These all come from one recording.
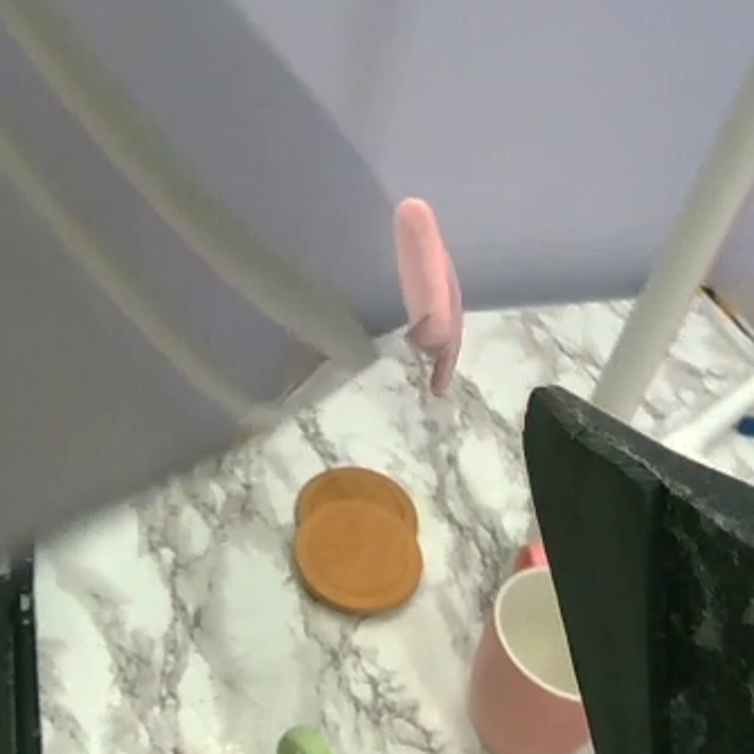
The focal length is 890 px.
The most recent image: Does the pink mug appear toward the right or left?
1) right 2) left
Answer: 1)
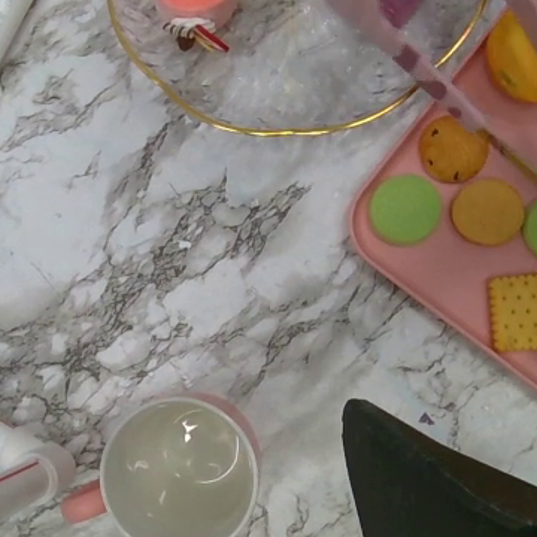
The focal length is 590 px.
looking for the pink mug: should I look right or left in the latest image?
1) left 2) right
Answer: 1)
